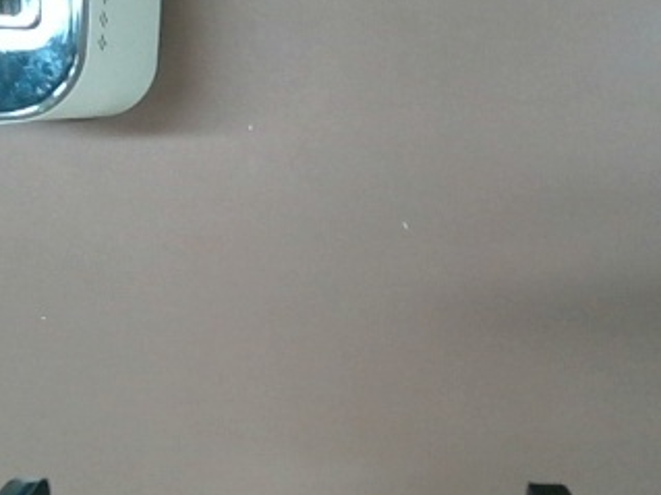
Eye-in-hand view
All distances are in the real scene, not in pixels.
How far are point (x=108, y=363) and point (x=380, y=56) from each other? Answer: Roughly 32.0 centimeters in a straight line.
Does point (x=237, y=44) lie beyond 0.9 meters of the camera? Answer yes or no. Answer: No
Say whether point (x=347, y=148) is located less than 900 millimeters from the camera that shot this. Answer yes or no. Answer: Yes
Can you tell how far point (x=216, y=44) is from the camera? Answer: The camera is 59.5 centimeters from point (x=216, y=44).
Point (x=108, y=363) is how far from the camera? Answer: Roughly 64.3 centimeters.
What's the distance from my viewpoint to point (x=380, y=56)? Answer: That's 59.0 centimeters.
